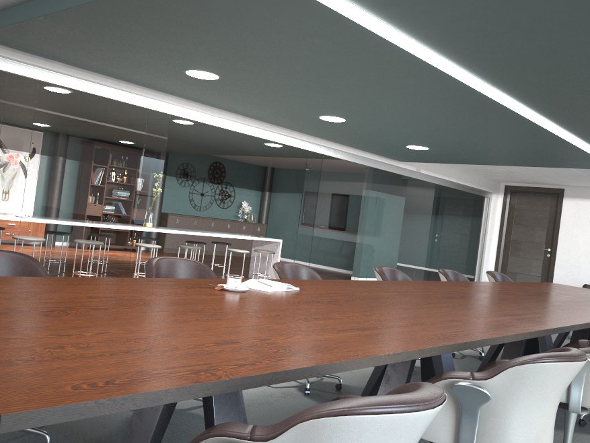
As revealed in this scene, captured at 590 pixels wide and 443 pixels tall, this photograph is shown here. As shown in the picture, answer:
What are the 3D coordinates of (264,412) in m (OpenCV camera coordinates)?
(-0.16, 1.04, 3.26)

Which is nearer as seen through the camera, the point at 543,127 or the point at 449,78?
the point at 449,78

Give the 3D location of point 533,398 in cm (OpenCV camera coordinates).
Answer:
(73, 54, 185)

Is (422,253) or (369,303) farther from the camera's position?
(422,253)

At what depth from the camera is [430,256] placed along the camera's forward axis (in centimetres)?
953

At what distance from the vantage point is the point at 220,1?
278cm

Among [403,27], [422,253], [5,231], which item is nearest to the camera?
[403,27]

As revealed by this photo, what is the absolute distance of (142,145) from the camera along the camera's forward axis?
536cm

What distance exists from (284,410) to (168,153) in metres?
9.69

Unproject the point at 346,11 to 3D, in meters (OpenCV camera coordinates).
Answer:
(0.23, -0.94, 2.68)

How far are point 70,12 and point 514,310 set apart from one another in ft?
9.81

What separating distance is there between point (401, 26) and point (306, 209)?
442 cm

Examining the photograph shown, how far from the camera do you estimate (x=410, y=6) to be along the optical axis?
2.56 metres

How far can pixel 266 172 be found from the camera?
14699mm

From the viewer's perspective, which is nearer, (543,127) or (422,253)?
(543,127)

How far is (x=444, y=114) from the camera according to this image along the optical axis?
476 centimetres

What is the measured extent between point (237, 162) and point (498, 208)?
608cm

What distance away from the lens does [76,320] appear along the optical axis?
1.67 m

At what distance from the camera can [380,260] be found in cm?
846

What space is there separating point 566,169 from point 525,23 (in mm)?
6223

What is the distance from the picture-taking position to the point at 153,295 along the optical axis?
2.28 meters

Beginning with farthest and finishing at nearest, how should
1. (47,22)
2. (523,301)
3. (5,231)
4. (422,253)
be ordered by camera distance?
(422,253) → (5,231) → (523,301) → (47,22)

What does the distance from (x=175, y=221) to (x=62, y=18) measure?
920 cm
